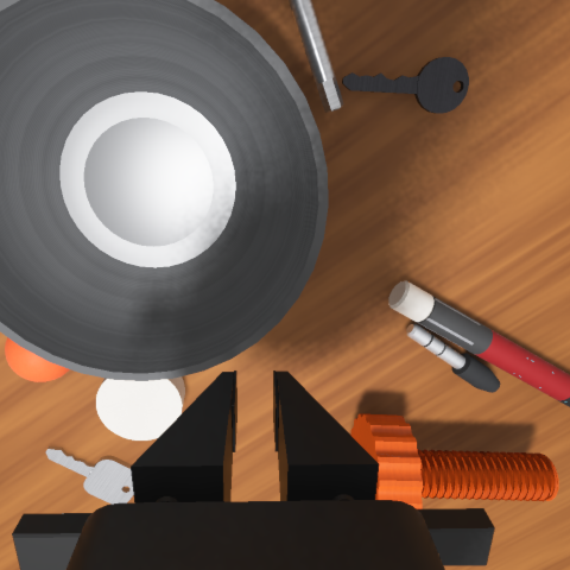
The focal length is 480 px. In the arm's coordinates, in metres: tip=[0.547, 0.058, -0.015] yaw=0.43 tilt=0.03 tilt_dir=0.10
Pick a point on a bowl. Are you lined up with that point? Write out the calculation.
Bowl: at (120, 181)
Going straight down, the gripper lands at: (251, 316)
Gap right in the image ≈ -0.048 m
Gap up in the image ≈ 0.057 m
Image right, in the arm's axes = (cos(yaw), sin(yaw)) = (cos(0.43), sin(0.43)) = (0.909, 0.417)
Image up, in the arm's axes = (-sin(yaw), cos(yaw)) = (-0.417, 0.909)
Move = gap right * image right + gap up * image up = -0.048 * (0.909, 0.417) + 0.057 * (-0.417, 0.909) = (-0.067, 0.032) m
Goal = tip + move = (0.547, 0.058) + (-0.067, 0.032) = (0.480, 0.090) m
Distance to move = sqrt((-0.067)^2 + 0.032^2) = 0.074 m
Lined up (within 0.02 m)? 0.074 >= 0.02, so no
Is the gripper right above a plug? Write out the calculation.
Plug: at (456, 360)
Going straight down, the gripper lands at: (251, 316)
Gap right in the image ≈ 0.088 m
Gap up in the image ≈ -0.019 m
Image right, in the arm's axes = (cos(yaw), sin(yaw)) = (cos(0.43), sin(0.43)) = (0.909, 0.417)
Image up, in the arm's axes = (-sin(yaw), cos(yaw)) = (-0.417, 0.909)
Move = gap right * image right + gap up * image up = 0.088 * (0.909, 0.417) + (-0.019) * (-0.417, 0.909) = (0.088, 0.019) m
Goal = tip + move = (0.547, 0.058) + (0.088, 0.019) = (0.635, 0.077) m
Distance to move = sqrt(0.088^2 + 0.019^2) = 0.090 m
Lined up (within 0.02 m)? 0.090 >= 0.02, so no
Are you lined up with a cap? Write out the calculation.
Cap: at (140, 406)
Going straight down, the gripper lands at: (251, 316)
Gap right in the image ≈ -0.047 m
Gap up in the image ≈ -0.036 m
Image right, in the arm's axes = (cos(yaw), sin(yaw)) = (cos(0.43), sin(0.43)) = (0.909, 0.417)
Image up, in the arm's axes = (-sin(yaw), cos(yaw)) = (-0.417, 0.909)
Move = gap right * image right + gap up * image up = -0.047 * (0.909, 0.417) + (-0.036) * (-0.417, 0.909) = (-0.028, -0.052) m
Goal = tip + move = (0.547, 0.058) + (-0.028, -0.052) = (0.519, 0.006) m
Distance to move = sqrt((-0.028)^2 + (-0.052)^2) = 0.059 m
Lined up (within 0.02 m)? 0.059 >= 0.02, so no
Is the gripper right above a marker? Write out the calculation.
Marker: at (508, 356)
Going straight down, the gripper lands at: (251, 316)
Gap right in the image ≈ 0.107 m
Gap up in the image ≈ -0.016 m
Image right, in the arm's axes = (cos(yaw), sin(yaw)) = (cos(0.43), sin(0.43)) = (0.909, 0.417)
Image up, in the arm's axes = (-sin(yaw), cos(yaw)) = (-0.417, 0.909)
Move = gap right * image right + gap up * image up = 0.107 * (0.909, 0.417) + (-0.016) * (-0.417, 0.909) = (0.104, 0.030) m
Goal = tip + move = (0.547, 0.058) + (0.104, 0.030) = (0.651, 0.088) m
Distance to move = sqrt(0.104^2 + 0.030^2) = 0.108 m
Lined up (within 0.02 m)? 0.108 >= 0.02, so no
